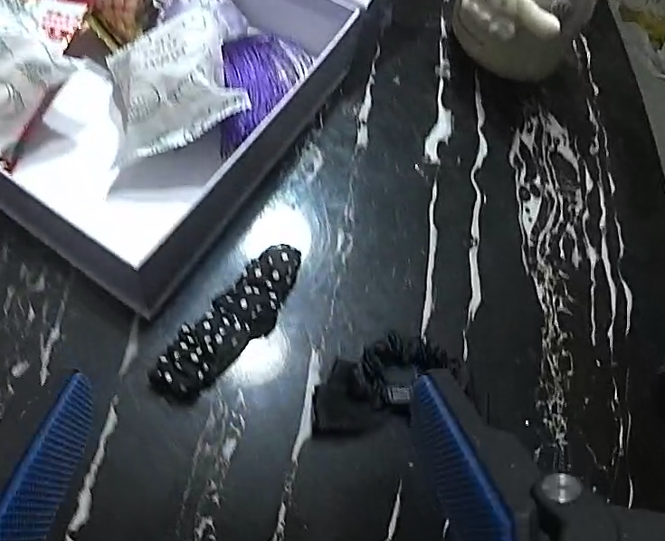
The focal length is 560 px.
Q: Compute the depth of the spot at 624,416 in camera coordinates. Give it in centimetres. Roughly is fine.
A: Approximately 31 cm.
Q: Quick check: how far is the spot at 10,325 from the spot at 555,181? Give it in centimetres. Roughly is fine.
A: Approximately 37 cm.
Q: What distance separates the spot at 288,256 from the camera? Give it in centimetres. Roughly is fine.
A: Approximately 31 cm.
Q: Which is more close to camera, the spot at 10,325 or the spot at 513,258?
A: The spot at 10,325.
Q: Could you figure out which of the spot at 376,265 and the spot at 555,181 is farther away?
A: The spot at 555,181.
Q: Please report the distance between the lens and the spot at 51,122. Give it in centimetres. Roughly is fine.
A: Approximately 32 cm.
